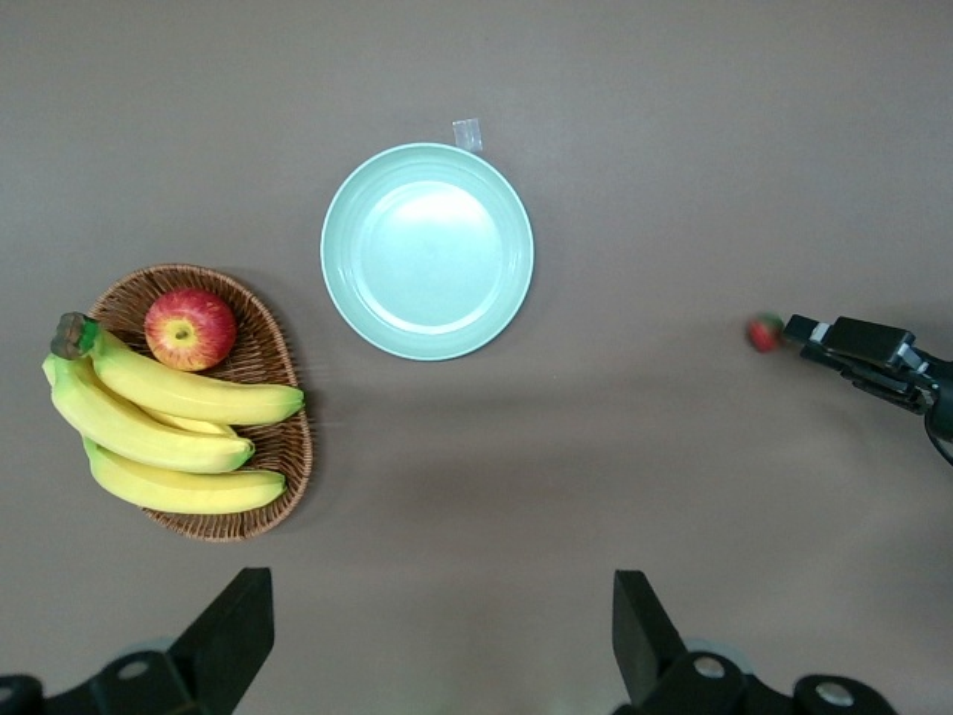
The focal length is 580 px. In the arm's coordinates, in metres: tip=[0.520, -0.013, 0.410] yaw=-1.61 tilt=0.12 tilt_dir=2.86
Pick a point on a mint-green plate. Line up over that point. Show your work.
Mint-green plate: at (428, 234)
Spot straight below the gripper: (482, 344)
Offset right in the image: about -0.050 m
Offset up in the image: about 0.103 m
Image right, in the arm's axes = (cos(yaw), sin(yaw)) = (cos(-1.61), sin(-1.61)) = (-0.039, -0.999)
Image up, in the arm's axes = (-sin(yaw), cos(yaw)) = (0.999, -0.039)
Move = offset right * image right + offset up * image up = -0.050 * (-0.039, -0.999) + 0.103 * (0.999, -0.039) = (0.105, 0.046) m
New position = tip + move = (0.520, -0.013) + (0.105, 0.046) = (0.625, 0.033) m
Distance to move = sqrt(0.105^2 + 0.046^2) = 0.115 m
Lined up already (within 0.02 m)? 0.115 >= 0.02, so no
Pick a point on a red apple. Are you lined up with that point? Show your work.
Red apple: at (189, 323)
Spot straight below the gripper: (482, 344)
Offset right in the image: about -0.256 m
Offset up in the image: about 0.030 m
Image right, in the arm's axes = (cos(yaw), sin(yaw)) = (cos(-1.61), sin(-1.61)) = (-0.039, -0.999)
Image up, in the arm's axes = (-sin(yaw), cos(yaw)) = (0.999, -0.039)
Move = offset right * image right + offset up * image up = -0.256 * (-0.039, -0.999) + 0.030 * (0.999, -0.039) = (0.040, 0.255) m
New position = tip + move = (0.520, -0.013) + (0.040, 0.255) = (0.560, 0.242) m
Distance to move = sqrt(0.040^2 + 0.255^2) = 0.258 m
Lined up (within 0.02 m)? 0.258 >= 0.02, so no
